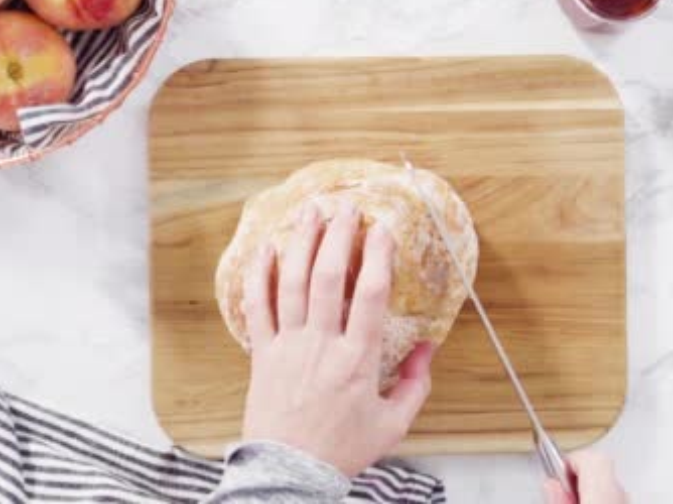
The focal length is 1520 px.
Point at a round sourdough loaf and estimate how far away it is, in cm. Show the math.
Pixel: (385, 208)
Opposite edges: (236, 226), (476, 265)
Size in pixels = sqrt((476 - 236)^2 + (265 - 226)^2) = 243 px
Actual size ≈ 14.4 cm
Distance from the camera = focal length * actual size / size in pixels = 1520 * 14.4 / 243 = 90.1 cm
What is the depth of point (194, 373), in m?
0.960
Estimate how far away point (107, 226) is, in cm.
97.6
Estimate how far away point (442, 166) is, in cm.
95.9
